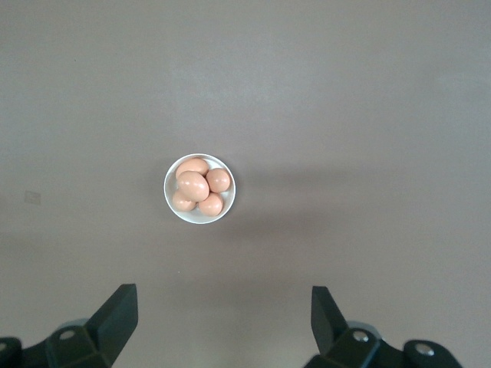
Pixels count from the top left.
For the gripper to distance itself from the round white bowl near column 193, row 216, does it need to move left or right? Right.
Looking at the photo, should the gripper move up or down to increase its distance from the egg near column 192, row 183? Down.
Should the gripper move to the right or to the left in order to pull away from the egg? Right.
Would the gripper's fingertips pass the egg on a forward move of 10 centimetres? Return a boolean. False
